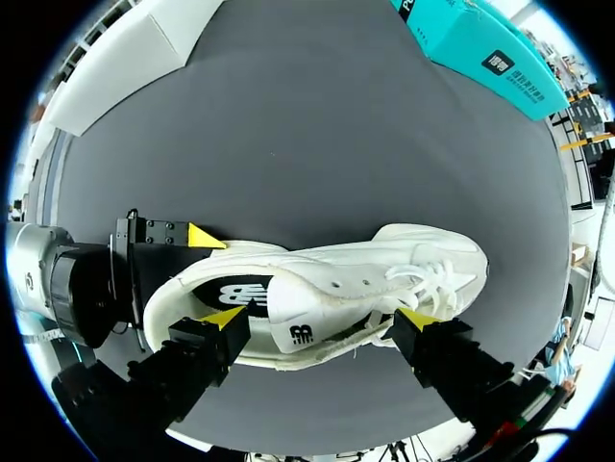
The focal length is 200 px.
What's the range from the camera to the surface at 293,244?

7.5 in

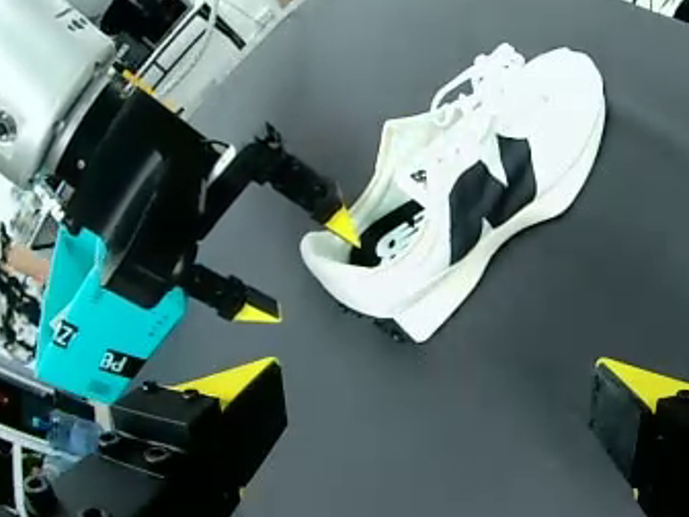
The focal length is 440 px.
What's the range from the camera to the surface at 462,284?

12.8 in

